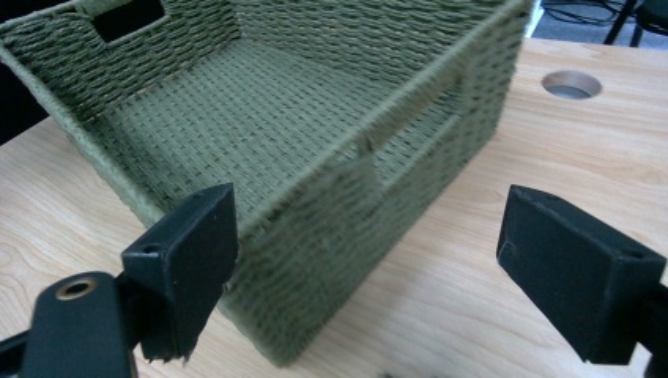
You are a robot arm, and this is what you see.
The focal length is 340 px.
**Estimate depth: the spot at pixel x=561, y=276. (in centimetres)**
7.5 centimetres

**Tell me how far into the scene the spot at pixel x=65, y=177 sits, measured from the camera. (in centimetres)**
34.8 centimetres

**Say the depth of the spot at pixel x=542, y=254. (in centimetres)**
8.1 centimetres

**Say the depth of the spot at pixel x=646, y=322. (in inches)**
2.5 inches

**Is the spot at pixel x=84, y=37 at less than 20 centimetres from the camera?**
no

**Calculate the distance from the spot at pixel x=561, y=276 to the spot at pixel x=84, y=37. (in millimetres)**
467 millimetres

